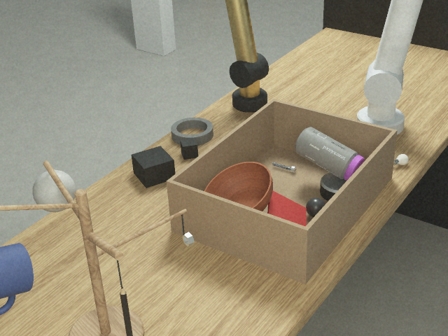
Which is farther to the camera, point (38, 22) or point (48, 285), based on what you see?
point (38, 22)

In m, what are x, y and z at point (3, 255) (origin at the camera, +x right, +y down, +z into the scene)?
(-0.297, 0.117, 0.912)

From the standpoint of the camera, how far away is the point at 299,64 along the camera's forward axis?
6.609ft

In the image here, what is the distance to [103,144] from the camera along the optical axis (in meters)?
2.96

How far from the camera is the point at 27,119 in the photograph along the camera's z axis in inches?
125.53

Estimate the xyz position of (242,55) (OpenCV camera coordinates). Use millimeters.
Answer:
(47, -283, 1708)

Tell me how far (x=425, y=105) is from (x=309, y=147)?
518 millimetres

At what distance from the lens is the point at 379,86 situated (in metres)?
1.57

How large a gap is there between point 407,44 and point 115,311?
0.88m

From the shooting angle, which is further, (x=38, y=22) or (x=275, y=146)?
(x=38, y=22)

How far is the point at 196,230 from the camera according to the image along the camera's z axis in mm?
1301

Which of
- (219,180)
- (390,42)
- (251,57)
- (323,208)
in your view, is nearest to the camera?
(323,208)

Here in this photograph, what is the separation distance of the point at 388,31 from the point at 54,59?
2654mm

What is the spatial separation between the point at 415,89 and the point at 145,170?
81.8 centimetres

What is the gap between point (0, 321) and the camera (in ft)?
3.78

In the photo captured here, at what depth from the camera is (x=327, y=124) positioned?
4.908 ft

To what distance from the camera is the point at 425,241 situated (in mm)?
2303
